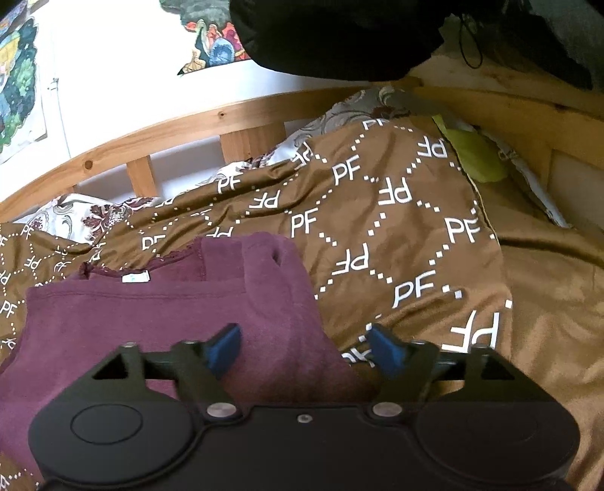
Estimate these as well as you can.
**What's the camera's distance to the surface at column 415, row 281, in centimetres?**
18.6 cm

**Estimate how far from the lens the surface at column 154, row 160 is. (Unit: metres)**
0.453 m

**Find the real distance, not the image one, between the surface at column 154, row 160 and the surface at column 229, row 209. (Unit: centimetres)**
27.6 cm

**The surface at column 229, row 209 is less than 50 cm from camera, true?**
yes

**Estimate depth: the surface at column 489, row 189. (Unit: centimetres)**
23.4 cm

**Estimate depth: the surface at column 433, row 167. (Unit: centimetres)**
24.3 cm

